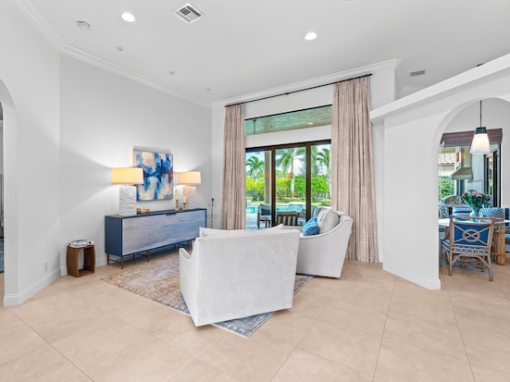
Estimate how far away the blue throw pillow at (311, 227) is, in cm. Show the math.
Edges: (311, 218), (311, 235)
Physical size ≈ 25.1 cm
Size in pixels = 235 - 218 = 17 px
Focal length ≈ 270 px
Depth = focal length × physical size / size in pixels = 270 × 25.1 / 17 = 398.6 cm
